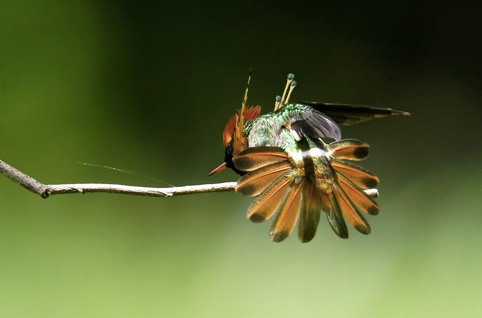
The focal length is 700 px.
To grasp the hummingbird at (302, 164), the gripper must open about 1.6 inches.
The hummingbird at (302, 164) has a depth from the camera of 7.9 inches.
